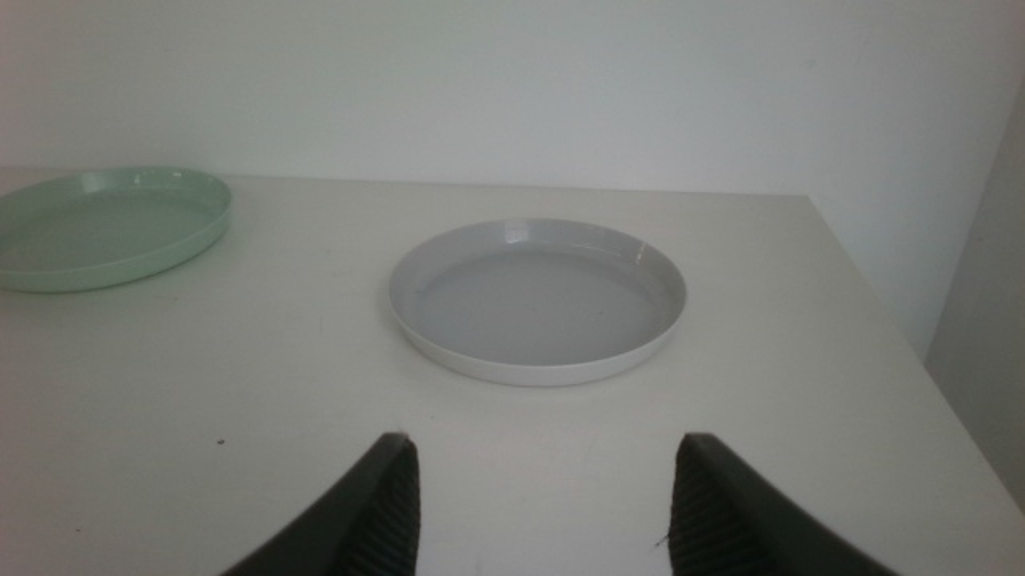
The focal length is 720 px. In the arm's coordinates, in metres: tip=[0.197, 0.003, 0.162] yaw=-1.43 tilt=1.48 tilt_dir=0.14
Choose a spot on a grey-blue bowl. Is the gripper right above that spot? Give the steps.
Grey-blue bowl: at (538, 300)
Going straight down, the gripper lands: below the picture
Offset right in the picture: about 0.008 m
Offset up in the picture: about 0.328 m
Picture right, in the arm's axes = (cos(yaw), sin(yaw)) = (cos(-1.43), sin(-1.43)) = (0.140, -0.990)
Picture up, in the arm's axes = (-sin(yaw), cos(yaw)) = (0.990, 0.140)
Move = offset right * picture right + offset up * picture up = 0.008 * (0.140, -0.990) + 0.328 * (0.990, 0.140) = (0.326, 0.038) m
Goal = tip + move = (0.197, 0.003) + (0.326, 0.038) = (0.523, 0.041) m
Length of the move = sqrt(0.326^2 + 0.038^2) = 0.328 m
Lined up (within 0.02 m)? 0.328 >= 0.02, so no
